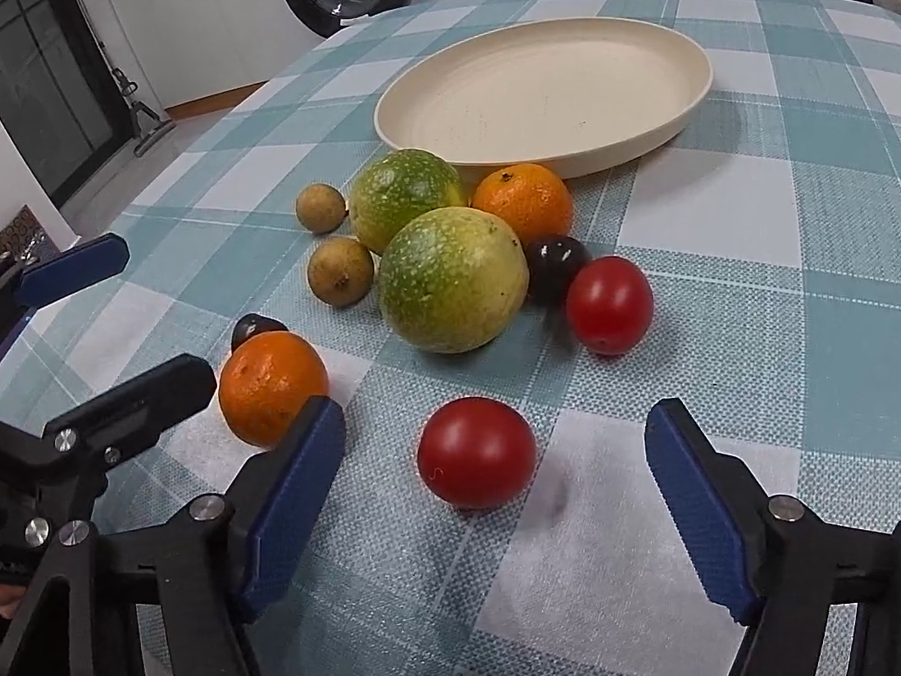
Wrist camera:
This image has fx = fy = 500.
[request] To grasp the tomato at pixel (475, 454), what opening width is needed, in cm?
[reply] 3 cm
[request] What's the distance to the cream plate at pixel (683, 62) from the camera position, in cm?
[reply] 28 cm
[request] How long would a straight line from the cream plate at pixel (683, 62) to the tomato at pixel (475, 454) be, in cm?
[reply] 27 cm
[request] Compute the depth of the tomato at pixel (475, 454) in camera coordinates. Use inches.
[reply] 5 in
